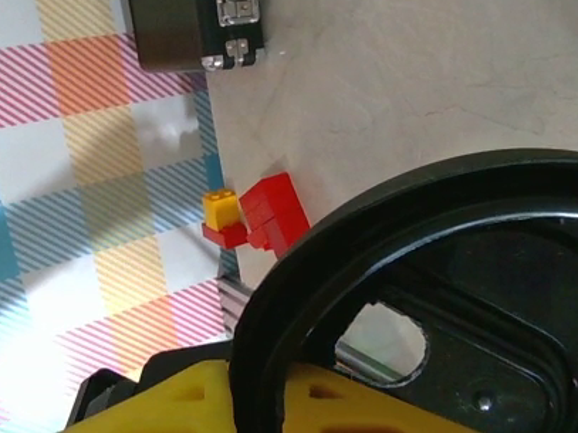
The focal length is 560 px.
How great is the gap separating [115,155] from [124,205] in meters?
0.065

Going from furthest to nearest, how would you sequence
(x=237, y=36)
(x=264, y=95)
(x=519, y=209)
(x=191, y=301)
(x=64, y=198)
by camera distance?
(x=191, y=301) > (x=64, y=198) > (x=264, y=95) > (x=237, y=36) > (x=519, y=209)

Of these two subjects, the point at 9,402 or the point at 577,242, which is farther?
the point at 9,402

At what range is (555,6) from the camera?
29.5 cm

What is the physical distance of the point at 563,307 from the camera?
10.3 centimetres

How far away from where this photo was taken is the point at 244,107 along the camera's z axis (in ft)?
1.963

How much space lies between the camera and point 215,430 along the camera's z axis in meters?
0.069

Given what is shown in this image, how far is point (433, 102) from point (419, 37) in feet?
0.147

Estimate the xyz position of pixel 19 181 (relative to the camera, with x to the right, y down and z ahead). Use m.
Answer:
(-0.315, -0.041, 0.628)

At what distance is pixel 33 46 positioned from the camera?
24.11 inches

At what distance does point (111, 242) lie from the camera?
2.303ft

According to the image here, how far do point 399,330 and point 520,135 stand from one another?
0.210 metres

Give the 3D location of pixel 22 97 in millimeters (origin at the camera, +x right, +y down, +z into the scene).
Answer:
(-307, -137, 614)

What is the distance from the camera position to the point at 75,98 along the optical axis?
0.649 m

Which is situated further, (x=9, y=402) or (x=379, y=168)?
(x=9, y=402)

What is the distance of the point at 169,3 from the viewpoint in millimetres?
527

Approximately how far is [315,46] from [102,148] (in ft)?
1.097
